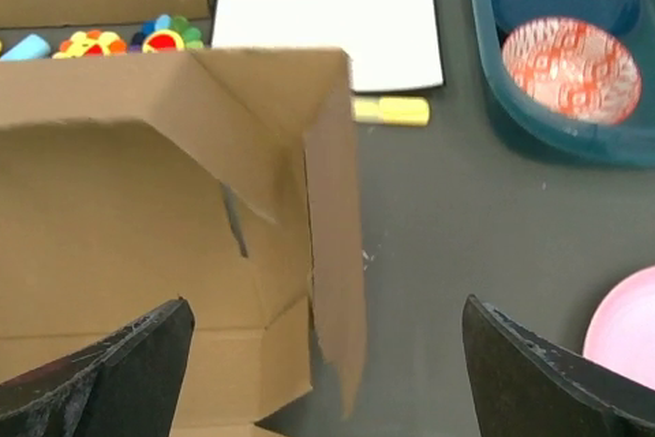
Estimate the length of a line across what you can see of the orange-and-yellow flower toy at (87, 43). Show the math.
Physical size ≈ 5.6 cm
Endpoints: (61, 45), (123, 41)
Size in pixels = √((123 - 61)² + (45 - 41)²) = 62 px
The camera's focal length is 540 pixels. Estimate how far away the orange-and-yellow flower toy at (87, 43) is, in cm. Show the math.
Depth = focal length · physical size / size in pixels = 540 · 5.6 / 62 = 48.8 cm
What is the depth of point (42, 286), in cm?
33.4
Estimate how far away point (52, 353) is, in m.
0.370
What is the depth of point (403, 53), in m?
0.492
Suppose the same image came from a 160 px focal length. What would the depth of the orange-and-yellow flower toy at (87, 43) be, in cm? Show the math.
Depth = focal length · physical size / size in pixels = 160 · 5.6 / 62 = 14.5 cm
